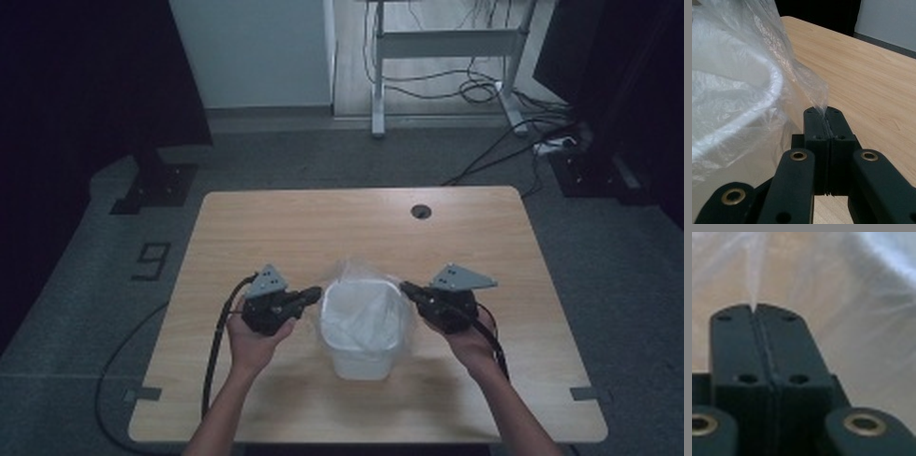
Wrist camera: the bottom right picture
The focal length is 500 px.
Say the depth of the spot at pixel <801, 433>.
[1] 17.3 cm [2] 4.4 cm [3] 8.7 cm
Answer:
3
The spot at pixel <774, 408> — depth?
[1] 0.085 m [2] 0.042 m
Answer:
1
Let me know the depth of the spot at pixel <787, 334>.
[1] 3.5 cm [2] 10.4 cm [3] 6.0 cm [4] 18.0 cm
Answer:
2
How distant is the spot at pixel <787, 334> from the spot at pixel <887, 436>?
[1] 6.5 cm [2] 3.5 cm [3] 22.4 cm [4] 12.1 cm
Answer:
2
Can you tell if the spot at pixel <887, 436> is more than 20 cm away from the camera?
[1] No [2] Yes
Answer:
1
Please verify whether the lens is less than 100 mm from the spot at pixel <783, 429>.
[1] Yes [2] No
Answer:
1
